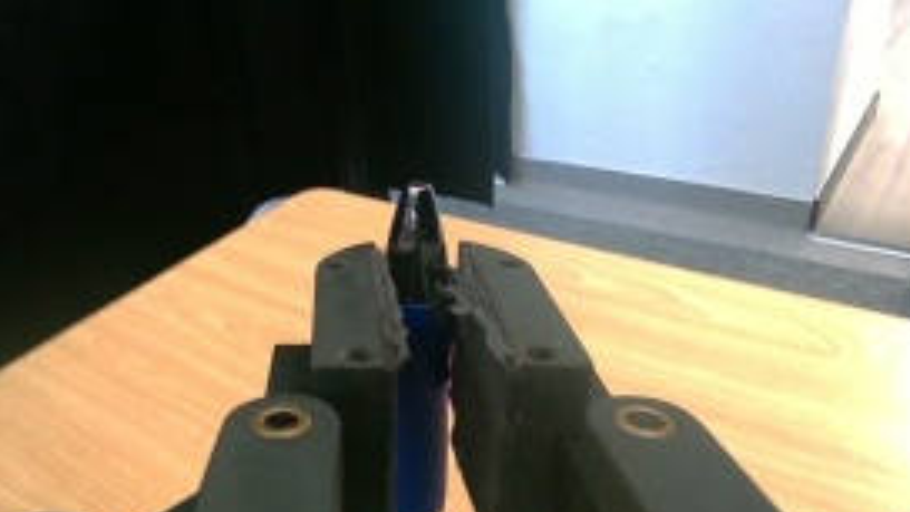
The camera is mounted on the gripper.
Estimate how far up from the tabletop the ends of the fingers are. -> 21.2 cm
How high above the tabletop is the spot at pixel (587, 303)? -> 0.0 cm
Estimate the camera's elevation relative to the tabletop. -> 27.2 cm
